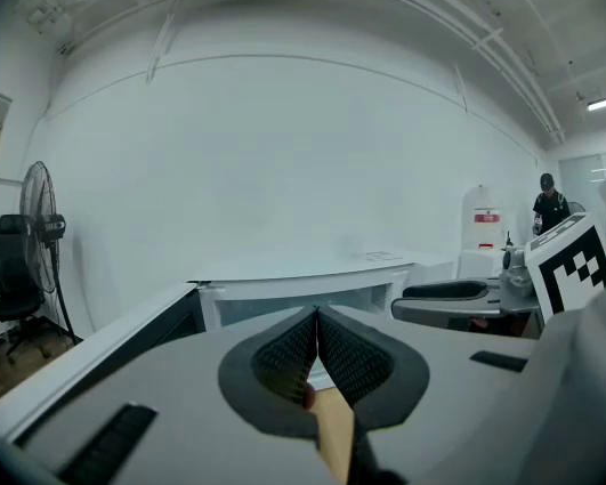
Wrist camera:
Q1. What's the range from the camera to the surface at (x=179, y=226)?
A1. approximately 78 centimeters

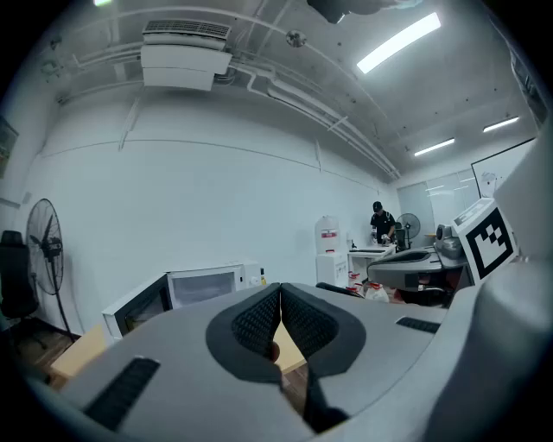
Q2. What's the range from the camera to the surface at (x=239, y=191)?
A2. approximately 125 centimeters

